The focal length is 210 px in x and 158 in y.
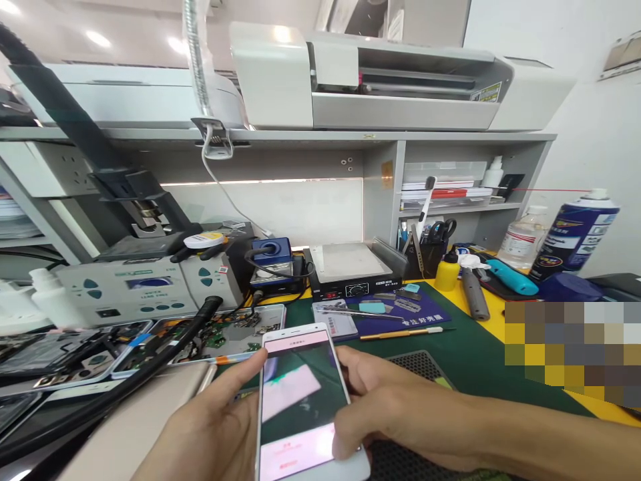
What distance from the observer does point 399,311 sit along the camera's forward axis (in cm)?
32.2

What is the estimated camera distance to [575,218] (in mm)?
294

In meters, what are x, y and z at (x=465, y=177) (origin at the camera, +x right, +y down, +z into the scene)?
(0.288, -0.164, 0.389)

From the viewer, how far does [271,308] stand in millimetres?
354

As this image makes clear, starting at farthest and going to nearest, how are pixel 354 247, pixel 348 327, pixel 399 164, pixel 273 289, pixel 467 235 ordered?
pixel 467 235 > pixel 354 247 > pixel 273 289 > pixel 399 164 > pixel 348 327

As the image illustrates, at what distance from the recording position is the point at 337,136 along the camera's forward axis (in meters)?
0.328

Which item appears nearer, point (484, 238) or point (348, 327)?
point (348, 327)

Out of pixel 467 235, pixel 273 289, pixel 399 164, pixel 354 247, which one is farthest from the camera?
pixel 467 235

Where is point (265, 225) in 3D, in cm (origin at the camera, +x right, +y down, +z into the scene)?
(-13.8, -5.2, 57.1)

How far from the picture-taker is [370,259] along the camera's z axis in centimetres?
41.4

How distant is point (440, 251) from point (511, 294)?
145 mm

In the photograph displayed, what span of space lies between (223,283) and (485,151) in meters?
0.626

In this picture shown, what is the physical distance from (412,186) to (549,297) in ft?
1.088

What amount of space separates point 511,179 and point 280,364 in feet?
1.999

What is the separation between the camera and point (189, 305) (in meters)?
0.343

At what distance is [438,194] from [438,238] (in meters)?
0.114

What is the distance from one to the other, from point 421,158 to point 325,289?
415mm

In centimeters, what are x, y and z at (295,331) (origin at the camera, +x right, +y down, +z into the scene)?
(-2.6, 13.0, 23.5)

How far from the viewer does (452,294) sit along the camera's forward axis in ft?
1.157

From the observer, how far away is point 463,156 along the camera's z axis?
1.471ft

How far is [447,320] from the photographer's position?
0.973 ft

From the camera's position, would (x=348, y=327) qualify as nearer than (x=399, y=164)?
Yes

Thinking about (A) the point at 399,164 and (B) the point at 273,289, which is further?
(B) the point at 273,289
